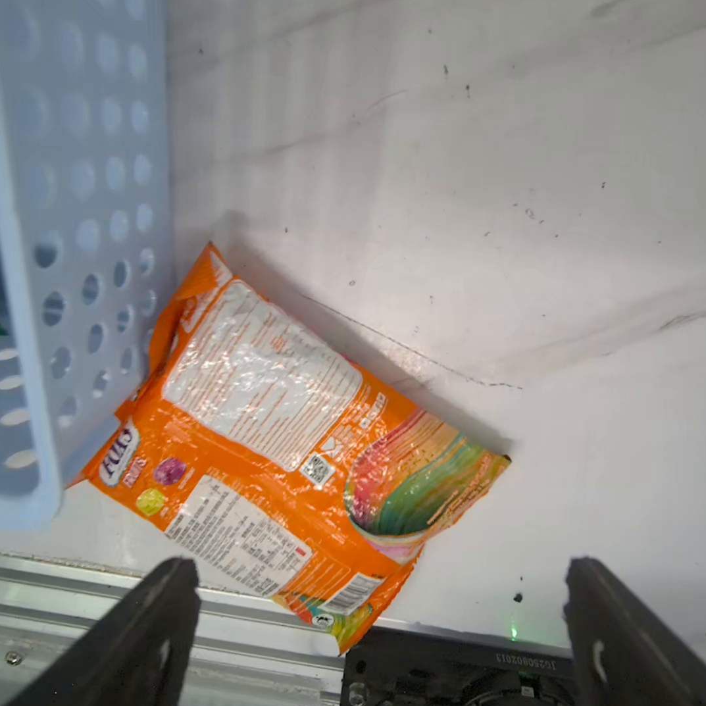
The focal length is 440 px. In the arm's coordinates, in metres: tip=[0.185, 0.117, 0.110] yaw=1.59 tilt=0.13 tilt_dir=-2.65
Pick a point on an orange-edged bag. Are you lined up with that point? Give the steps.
Orange-edged bag: at (300, 476)
Going straight down, the gripper lands at: (398, 383)
Gap right in the picture ≈ -0.040 m
Gap up in the picture ≈ -0.037 m
Picture right, in the arm's axes = (cos(yaw), sin(yaw)) = (cos(1.59), sin(1.59)) = (-0.019, 1.000)
Picture up, in the arm's axes = (-sin(yaw), cos(yaw)) = (-1.000, -0.019)
Move = gap right · picture right + gap up · picture up = -0.040 · (-0.019, 1.000) + (-0.037) · (-1.000, -0.019) = (0.038, -0.039) m
Target = tip + move = (0.185, 0.117) + (0.038, -0.039) = (0.223, 0.078) m
Distance to move = √(0.038² + (-0.039)²) = 0.054 m
Lined up (within 0.02 m)? 0.054 ≥ 0.02, so no
